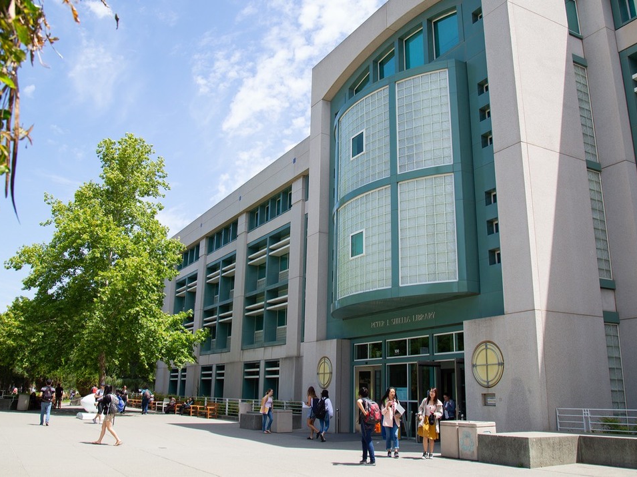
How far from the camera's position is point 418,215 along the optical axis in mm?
21355

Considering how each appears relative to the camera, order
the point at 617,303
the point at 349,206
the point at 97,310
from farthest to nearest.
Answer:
the point at 97,310, the point at 349,206, the point at 617,303

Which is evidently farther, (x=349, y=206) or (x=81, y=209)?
(x=81, y=209)

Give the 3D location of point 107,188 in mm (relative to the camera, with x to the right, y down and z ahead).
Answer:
(-12786, -3022, 35236)

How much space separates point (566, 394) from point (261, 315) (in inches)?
1023

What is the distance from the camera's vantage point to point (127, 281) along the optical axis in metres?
31.0

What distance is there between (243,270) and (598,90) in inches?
1089

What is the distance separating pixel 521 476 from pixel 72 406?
4205cm

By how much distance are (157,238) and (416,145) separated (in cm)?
1899

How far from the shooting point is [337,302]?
80.1ft

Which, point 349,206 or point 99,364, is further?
point 99,364

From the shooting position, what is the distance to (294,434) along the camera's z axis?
2377cm

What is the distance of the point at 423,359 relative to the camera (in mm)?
21906

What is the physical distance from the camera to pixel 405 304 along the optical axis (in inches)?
884

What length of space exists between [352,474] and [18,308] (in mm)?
27746

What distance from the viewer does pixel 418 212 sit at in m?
21.4

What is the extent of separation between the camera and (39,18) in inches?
143

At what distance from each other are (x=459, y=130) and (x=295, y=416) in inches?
609

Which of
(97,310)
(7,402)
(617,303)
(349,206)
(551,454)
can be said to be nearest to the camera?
(551,454)

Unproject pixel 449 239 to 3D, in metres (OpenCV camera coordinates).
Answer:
(4.72, 0.04, 20.43)

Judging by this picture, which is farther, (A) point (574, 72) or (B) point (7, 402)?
(B) point (7, 402)

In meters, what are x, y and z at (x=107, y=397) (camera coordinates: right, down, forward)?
(-6.10, 4.61, 16.81)

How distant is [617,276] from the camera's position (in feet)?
65.1
